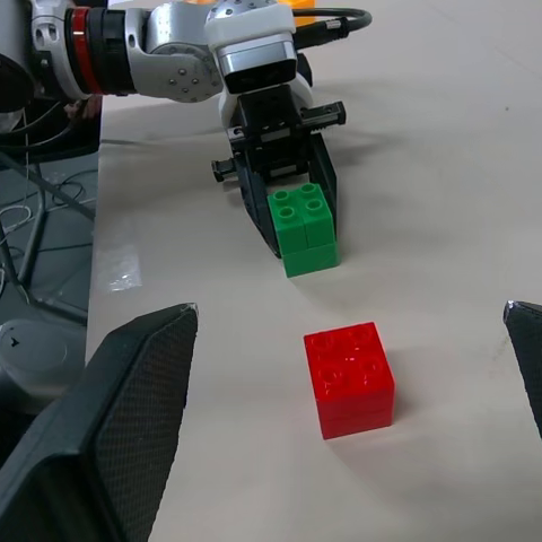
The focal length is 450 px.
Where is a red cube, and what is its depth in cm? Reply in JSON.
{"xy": [349, 378], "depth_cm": 16.1}
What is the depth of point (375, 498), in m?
0.170
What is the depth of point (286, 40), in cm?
22.3
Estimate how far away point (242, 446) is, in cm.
19.0
